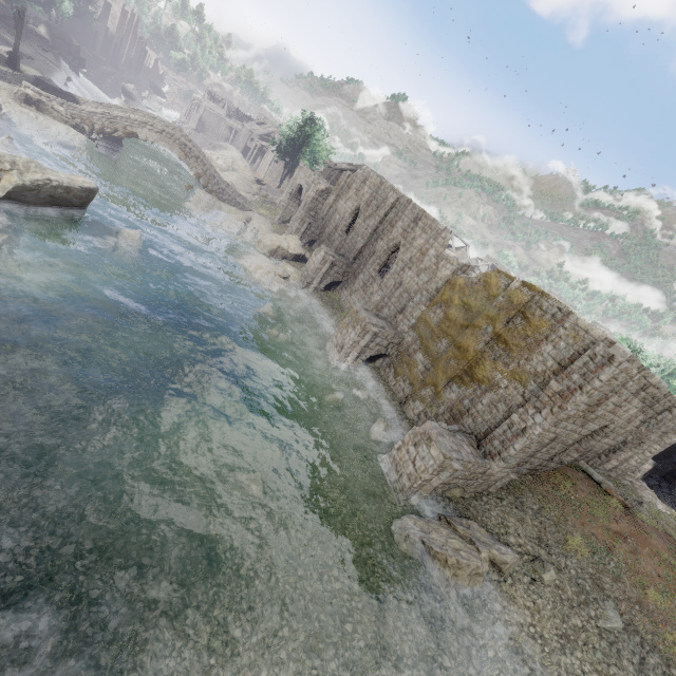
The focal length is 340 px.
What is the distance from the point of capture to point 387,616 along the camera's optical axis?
10.3 meters

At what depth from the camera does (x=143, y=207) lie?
2755cm

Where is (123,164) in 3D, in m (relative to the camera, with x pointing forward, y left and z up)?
(32.03, 20.37, 16.47)

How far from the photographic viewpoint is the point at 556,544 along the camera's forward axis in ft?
49.2

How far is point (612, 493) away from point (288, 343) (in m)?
19.5

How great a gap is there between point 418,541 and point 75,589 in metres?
10.3

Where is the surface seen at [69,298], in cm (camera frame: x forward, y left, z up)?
(1484, 1181, 174)

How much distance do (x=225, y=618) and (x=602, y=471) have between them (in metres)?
25.2

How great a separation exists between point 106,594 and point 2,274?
1285cm

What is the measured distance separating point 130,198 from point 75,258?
42.8 feet

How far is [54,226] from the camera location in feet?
57.9

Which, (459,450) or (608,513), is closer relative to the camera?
(459,450)

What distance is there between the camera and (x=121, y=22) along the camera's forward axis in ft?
262

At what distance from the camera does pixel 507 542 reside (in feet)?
47.4

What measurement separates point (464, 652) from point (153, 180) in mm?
41018

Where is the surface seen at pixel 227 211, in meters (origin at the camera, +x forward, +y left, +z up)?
(35.28, 11.52, 13.18)

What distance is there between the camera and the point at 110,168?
29531mm

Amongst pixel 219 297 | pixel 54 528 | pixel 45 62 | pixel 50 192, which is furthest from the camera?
pixel 45 62

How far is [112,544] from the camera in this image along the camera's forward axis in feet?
27.5

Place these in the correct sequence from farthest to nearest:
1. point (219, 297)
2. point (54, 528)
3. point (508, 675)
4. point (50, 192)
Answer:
point (219, 297) > point (50, 192) > point (508, 675) > point (54, 528)

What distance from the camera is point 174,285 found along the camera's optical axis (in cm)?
2058

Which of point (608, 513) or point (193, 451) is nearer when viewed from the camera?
point (193, 451)

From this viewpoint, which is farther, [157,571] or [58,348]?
[58,348]
